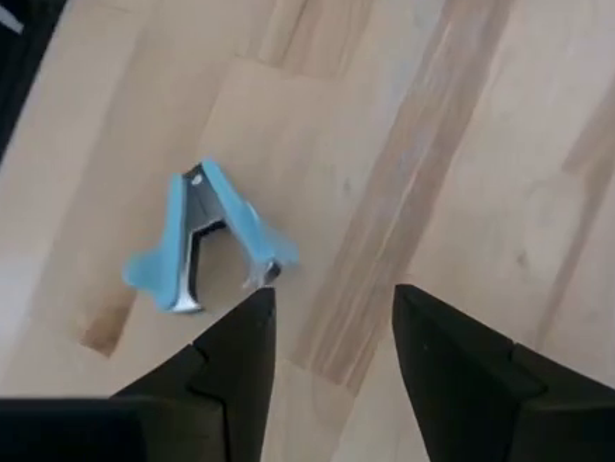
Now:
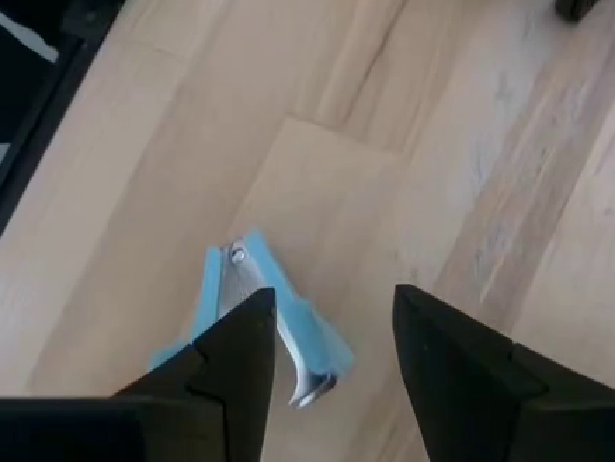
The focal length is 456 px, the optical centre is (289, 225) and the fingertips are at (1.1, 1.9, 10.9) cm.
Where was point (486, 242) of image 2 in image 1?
[406, 149]
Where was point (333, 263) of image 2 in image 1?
[279, 180]
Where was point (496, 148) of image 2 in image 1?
[412, 68]
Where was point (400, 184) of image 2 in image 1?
[333, 107]
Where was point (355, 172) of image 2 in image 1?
[295, 100]
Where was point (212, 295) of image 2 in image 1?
[177, 218]
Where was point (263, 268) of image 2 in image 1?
[219, 189]
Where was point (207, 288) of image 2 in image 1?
[171, 212]
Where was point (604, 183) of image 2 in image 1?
[502, 90]
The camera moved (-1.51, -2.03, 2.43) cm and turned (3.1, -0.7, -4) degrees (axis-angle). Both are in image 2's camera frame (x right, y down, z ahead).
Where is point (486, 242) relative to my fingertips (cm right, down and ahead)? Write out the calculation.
Same point in image 1: (406, 149)
Lens distortion: small
With the camera's turn undone = (406, 149) rotated by (-3.1, 0.7, 4) degrees = (415, 182)
Shift in x = 415 - 486 = -71 px
Pixels from centre = 415 - 289 = 126 px
Depth = (focal length * move right - pixels from centre * move ahead) / shift = (456 * (-1.51) - 126 * 2.43) / (-71) = (-688.56 - 306.18) / (-71) = -994.74 / (-71) = 14.0 cm
Right of the camera = (x - centre x) * depth / focal length = (486 - 289) * 14.0 / 456 = 6.0 cm
Down from the camera = (y - centre y) * depth / focal length = (242 - 225) * 14.0 / 456 = 0.5 cm
Offset = (right, down, depth) - fingertips = (6.0, 0.5, 14.0) - (1.1, 1.9, 10.9) = (4.9, -1.4, 3.1) cm
Between the fingers? no
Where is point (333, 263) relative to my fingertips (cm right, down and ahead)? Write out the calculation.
Same point in image 1: (279, 180)
Lens distortion: small
With the camera's turn undone = (279, 180) rotated by (-3.1, 0.7, 4) degrees = (287, 204)
Shift in y = 204 - 263 = -59 px
Pixels from centre = 204 - 225 = -21 px
Depth = (focal length * move down - pixels from centre * move ahead) / shift = (456 * (-2.03) - (-21) * 2.43) / (-59) = (-925.68 - (-51.03)) / (-59) = -874.65 / (-59) = 14.8 cm
Right of the camera = (x - centre x) * depth / focal length = (333 - 289) * 14.8 / 456 = 1.4 cm
Down from the camera = (y - centre y) * depth / focal length = (263 - 225) * 14.8 / 456 = 1.2 cm
Offset = (right, down, depth) - fingertips = (1.4, 1.2, 14.8) - (1.1, 1.9, 10.9) = (0.3, -0.7, 3.9) cm
Between the fingers? no
